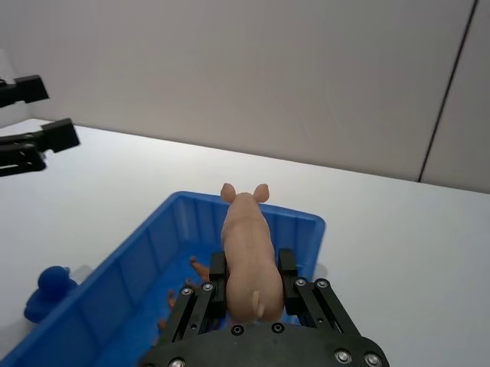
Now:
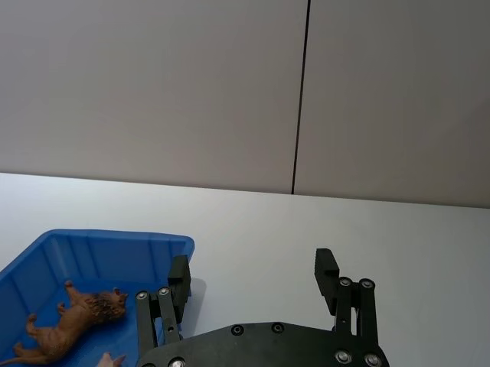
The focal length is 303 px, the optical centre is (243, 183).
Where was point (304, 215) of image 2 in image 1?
[438, 209]
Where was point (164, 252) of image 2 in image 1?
[288, 229]
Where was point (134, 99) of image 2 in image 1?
[255, 65]
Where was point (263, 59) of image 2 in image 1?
[414, 18]
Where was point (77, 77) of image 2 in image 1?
[202, 42]
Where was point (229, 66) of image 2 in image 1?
[368, 29]
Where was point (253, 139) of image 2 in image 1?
[383, 115]
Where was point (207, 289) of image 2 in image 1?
[327, 275]
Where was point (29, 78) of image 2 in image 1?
[158, 44]
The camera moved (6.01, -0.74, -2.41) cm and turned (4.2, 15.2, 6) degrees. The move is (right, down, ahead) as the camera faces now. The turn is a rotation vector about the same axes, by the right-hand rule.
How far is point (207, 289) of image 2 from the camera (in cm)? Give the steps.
In image 1: (327, 275)
Lens distortion: small
Without the rotation = (327, 275) rotated by (-4.2, -15.2, -6) degrees = (256, 291)
Parallax in x = 256 - 207 = 49 px
Pixels from centre = 256 - 243 = 13 px
Depth = (focal length · move right - pixels from centre · move ahead) / parallax = (303 · 6.01 - 13 · (-2.41)) / 49 = (1821.03 - (-31.33)) / 49 = 1852.36 / 49 = 37.8 cm
